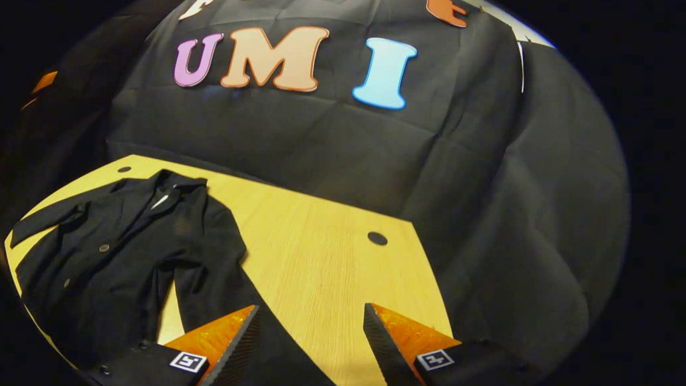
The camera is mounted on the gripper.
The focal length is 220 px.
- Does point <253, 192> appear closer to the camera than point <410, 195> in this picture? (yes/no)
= yes
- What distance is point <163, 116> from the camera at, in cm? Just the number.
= 69.8
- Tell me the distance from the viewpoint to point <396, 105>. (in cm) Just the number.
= 64.8
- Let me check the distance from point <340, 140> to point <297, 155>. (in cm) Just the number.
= 15.8
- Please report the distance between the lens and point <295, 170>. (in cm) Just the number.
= 75.6
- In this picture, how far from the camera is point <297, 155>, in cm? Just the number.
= 73.9
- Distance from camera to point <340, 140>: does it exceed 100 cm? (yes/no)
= no
